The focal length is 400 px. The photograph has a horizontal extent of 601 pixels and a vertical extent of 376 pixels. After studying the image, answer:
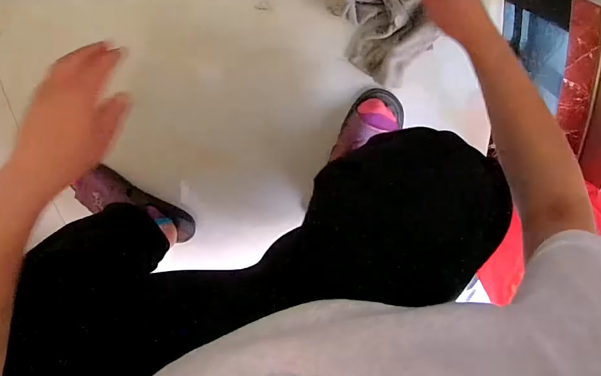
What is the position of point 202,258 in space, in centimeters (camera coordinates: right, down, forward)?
(-15.3, 11.5, 61.2)

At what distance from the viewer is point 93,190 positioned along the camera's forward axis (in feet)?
1.91

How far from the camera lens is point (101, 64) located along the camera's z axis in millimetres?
289

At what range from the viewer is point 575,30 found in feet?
1.71

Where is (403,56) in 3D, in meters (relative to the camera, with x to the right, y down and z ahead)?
(0.143, -0.173, 0.501)

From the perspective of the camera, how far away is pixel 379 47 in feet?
1.67

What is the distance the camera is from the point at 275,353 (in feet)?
0.81

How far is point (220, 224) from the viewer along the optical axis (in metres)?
0.69

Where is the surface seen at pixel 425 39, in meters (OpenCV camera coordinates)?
(0.175, -0.193, 0.489)

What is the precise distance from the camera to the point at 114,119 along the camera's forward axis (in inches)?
11.34

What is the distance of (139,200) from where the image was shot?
61.3 centimetres

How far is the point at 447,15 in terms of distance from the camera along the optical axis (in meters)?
0.37
